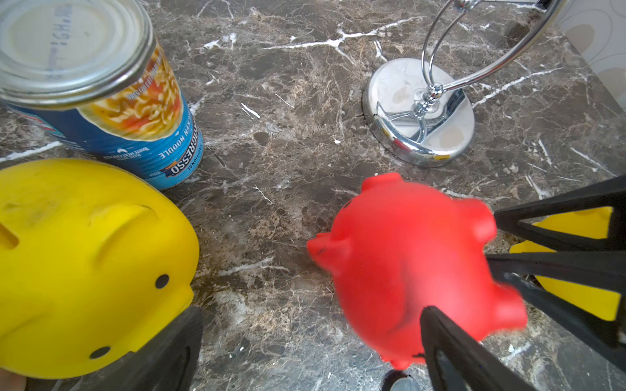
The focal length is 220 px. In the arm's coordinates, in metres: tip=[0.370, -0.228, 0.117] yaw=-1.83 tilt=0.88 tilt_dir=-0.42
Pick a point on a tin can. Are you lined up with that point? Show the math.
Tin can: pixel (88, 80)
Going straight down, the gripper lands at: (288, 305)
Offset right in the image ≈ -0.112 m
Offset up in the image ≈ 0.101 m
Image right, in the arm's axes = (cos(yaw), sin(yaw)) = (cos(-1.83), sin(-1.83)) = (-0.256, -0.967)
Image up, in the arm's axes = (-sin(yaw), cos(yaw)) = (0.967, -0.256)
Move = offset right × image right + offset up × image up = -0.112 × (-0.256, -0.967) + 0.101 × (0.967, -0.256) = (0.126, 0.082) m
Target = tip + move = (0.370, -0.228) + (0.126, 0.082) = (0.496, -0.146) m
Length of the move = √(0.126² + 0.082²) = 0.150 m
Lined up (within 0.02 m)? 0.150 ≥ 0.02, so no
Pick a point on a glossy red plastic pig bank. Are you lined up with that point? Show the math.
Glossy red plastic pig bank: pixel (401, 249)
Going straight down, the gripper lands at: (288, 305)
Offset right in the image ≈ 0.055 m
Offset up in the image ≈ 0.031 m
Image right, in the arm's axes = (cos(yaw), sin(yaw)) = (cos(-1.83), sin(-1.83)) = (-0.256, -0.967)
Image up, in the arm's axes = (-sin(yaw), cos(yaw)) = (0.967, -0.256)
Move = offset right × image right + offset up × image up = 0.055 × (-0.256, -0.967) + 0.031 × (0.967, -0.256) = (0.016, -0.061) m
Target = tip + move = (0.370, -0.228) + (0.016, -0.061) = (0.386, -0.289) m
Length of the move = √(0.016² + (-0.061)²) = 0.063 m
Lined up (within 0.02 m)? 0.063 ≥ 0.02, so no
